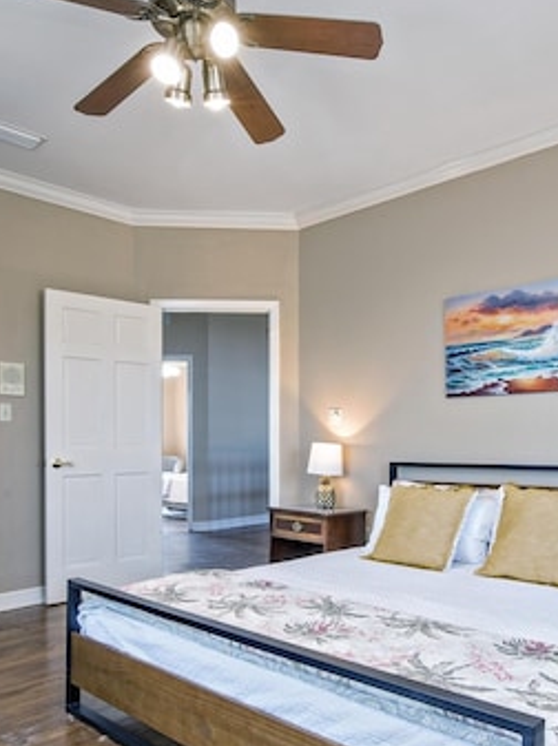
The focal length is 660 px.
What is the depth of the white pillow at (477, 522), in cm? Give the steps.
Edge pixels: (489, 489), (467, 565)
Physical size ≈ 41.5 cm
Size in the image = √((489 − 467)² + (565 − 489)²) = 79 px
Depth = focal length × physical size / size in the image = 660 × 41.5 / 79 = 346.7 cm
